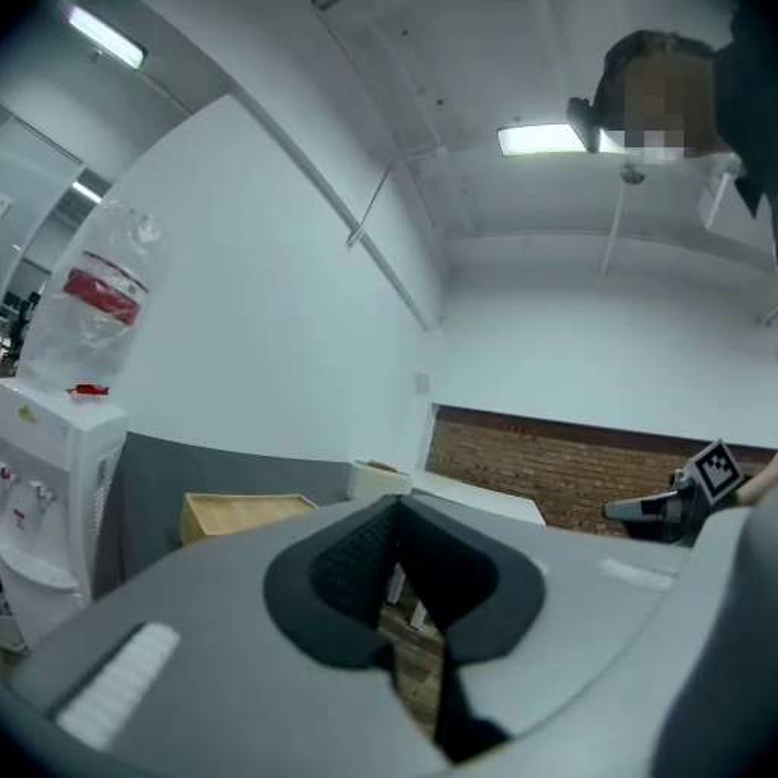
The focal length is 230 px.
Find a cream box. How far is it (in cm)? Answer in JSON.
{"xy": [379, 477], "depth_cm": 67.4}
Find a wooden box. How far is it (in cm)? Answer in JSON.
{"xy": [242, 515], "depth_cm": 25.8}
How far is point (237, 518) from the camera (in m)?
0.25
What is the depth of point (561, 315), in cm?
167.4
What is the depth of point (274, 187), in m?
0.70
